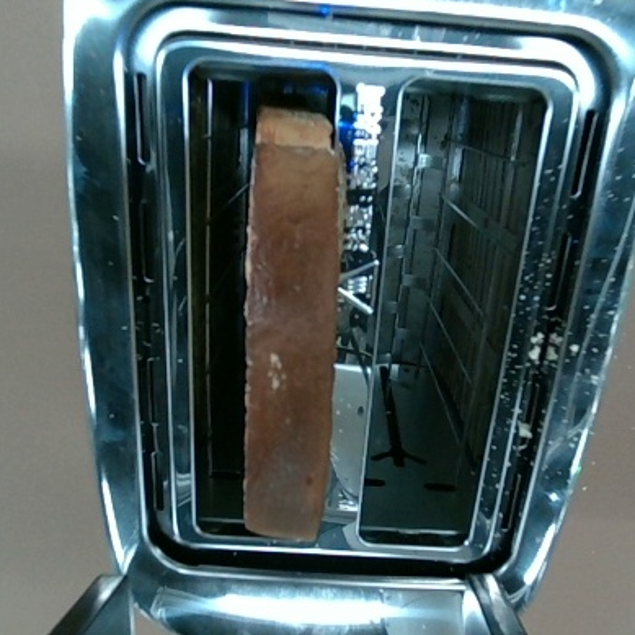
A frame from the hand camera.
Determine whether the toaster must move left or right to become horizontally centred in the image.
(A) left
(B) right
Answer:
(A)
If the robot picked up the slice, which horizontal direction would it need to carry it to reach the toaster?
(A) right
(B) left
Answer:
(A)
